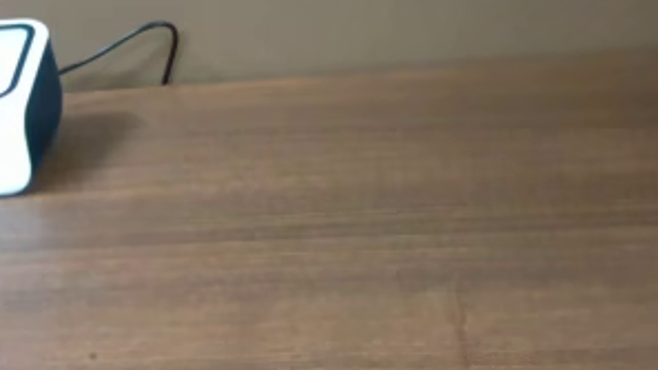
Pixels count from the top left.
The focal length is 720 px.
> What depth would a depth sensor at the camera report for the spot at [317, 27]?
0.611 meters.
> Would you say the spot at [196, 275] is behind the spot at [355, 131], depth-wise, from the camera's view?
No.
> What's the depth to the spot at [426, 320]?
0.367 meters.
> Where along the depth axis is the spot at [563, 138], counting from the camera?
0.503 meters.
